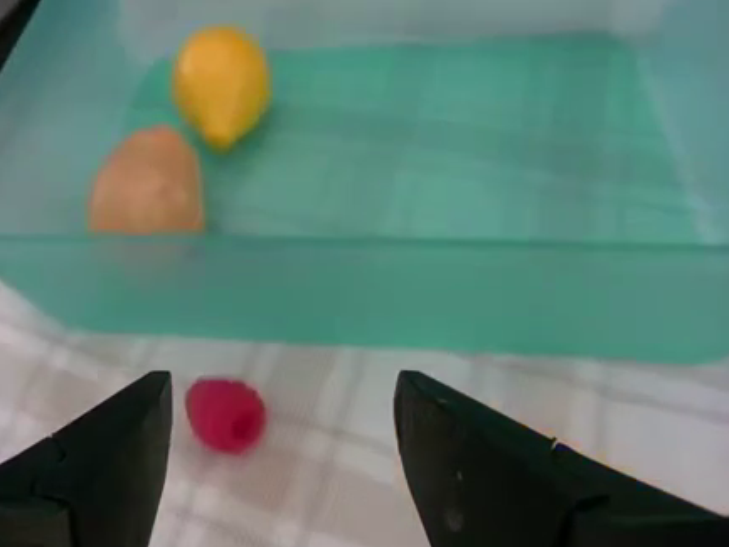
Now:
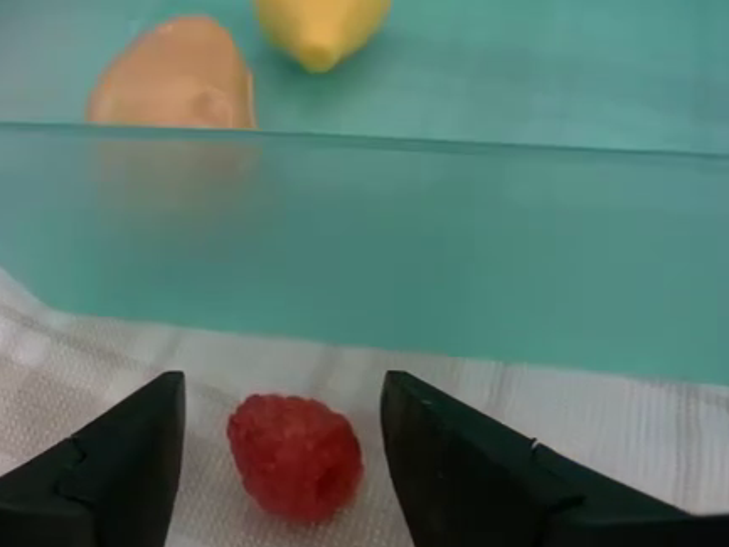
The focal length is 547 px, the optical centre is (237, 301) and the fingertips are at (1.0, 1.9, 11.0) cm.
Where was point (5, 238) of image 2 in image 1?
[40, 291]
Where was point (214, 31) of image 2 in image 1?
[172, 137]
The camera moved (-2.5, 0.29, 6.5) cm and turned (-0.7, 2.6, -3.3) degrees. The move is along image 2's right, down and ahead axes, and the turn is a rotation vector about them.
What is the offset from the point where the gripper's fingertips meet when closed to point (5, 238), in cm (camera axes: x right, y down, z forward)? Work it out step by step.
Match in image 1: (40, 291)
Lens distortion: small
Corrected for the turn = (40, 291) rotated by (0.7, -2.6, 3.3) degrees = (13, 272)
Disparity in y = 272 - 238 = 34 px
Pixels from centre = 272 - 301 = -29 px
Depth = (focal length × move down - pixels from centre × move ahead) / disparity = (547 × 0.29 - (-29) × 6.5) / 34 = (158.63 - (-188.5)) / 34 = 347.13 / 34 = 10.2 cm
Right of the camera = (x - centre x) × depth / focal length = (5 - 237) × 10.2 / 547 = -4.3 cm
Down from the camera = (y - centre y) × depth / focal length = (238 - 301) × 10.2 / 547 = -1.2 cm
From the fingertips = (right, down, depth) - fingertips = (-4.3, -1.2, 10.2) - (1.0, 1.9, 11.0) = (-5.3, -3.1, -0.8) cm
If I closed now, would that point be between the fingertips? no
